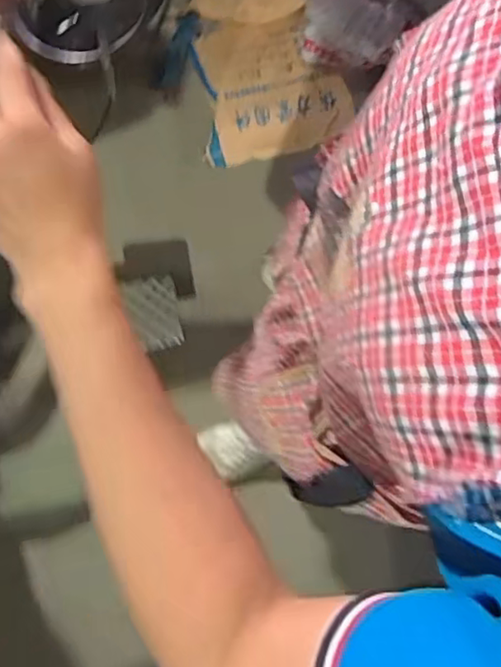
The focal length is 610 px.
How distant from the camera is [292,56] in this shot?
135.5 centimetres

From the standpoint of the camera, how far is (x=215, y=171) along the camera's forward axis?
1.48 m

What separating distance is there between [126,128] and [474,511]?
4.404 feet

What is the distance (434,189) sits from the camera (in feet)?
0.80

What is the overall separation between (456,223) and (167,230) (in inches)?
49.99

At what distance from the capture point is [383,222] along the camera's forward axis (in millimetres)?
271

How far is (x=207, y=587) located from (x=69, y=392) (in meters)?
0.11

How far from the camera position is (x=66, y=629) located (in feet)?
4.70

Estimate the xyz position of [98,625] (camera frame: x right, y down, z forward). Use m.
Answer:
(-0.318, 0.543, 1.433)

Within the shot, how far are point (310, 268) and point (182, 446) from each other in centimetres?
13.5

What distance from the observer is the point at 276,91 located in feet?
4.40

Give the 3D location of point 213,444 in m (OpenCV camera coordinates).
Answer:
(-0.086, 0.200, 1.399)

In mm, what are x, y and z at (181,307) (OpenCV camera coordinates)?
(-159, -82, 1410)

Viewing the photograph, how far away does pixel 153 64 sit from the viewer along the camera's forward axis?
138.3 centimetres

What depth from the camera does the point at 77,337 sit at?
33.4 cm

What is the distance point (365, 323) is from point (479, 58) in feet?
0.39

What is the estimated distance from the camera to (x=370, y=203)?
0.28 meters
